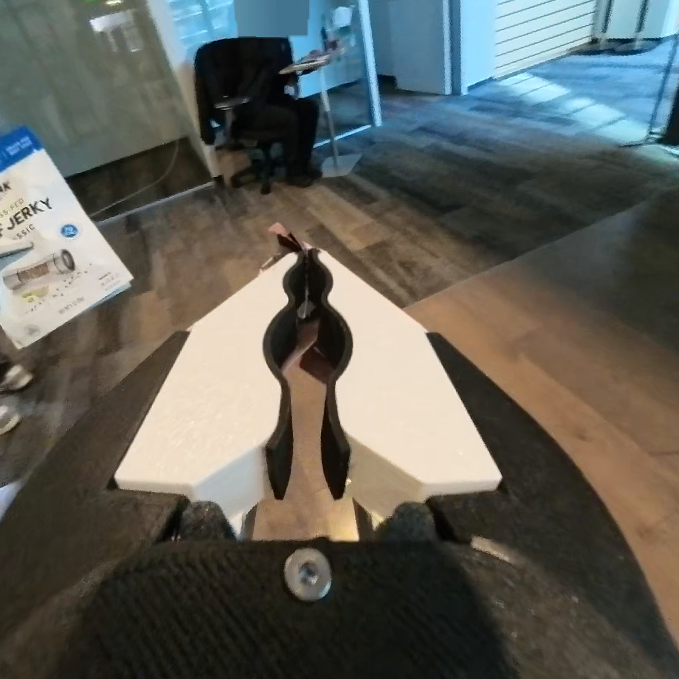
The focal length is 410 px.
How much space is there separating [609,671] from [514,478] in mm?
25

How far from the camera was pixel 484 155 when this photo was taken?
9.043 feet

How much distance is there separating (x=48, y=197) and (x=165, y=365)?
395 mm

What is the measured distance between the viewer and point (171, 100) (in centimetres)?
428.0

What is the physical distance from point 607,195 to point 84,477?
2592 mm

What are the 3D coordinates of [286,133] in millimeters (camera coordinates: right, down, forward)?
(-388, -1491, 2740)

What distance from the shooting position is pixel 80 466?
65 millimetres

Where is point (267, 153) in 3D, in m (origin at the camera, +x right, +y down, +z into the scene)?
(-0.572, -1.461, 2.989)

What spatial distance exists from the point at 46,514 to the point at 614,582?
0.08 meters

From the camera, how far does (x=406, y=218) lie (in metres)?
2.33

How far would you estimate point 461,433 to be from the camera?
0.251ft

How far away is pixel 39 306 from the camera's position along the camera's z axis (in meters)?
0.37

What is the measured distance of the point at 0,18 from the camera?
3.24m

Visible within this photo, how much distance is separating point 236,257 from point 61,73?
3.44m

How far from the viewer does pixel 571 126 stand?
2.84m

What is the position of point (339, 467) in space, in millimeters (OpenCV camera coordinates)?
(-1, 23, 77)

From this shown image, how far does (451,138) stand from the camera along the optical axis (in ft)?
10.12
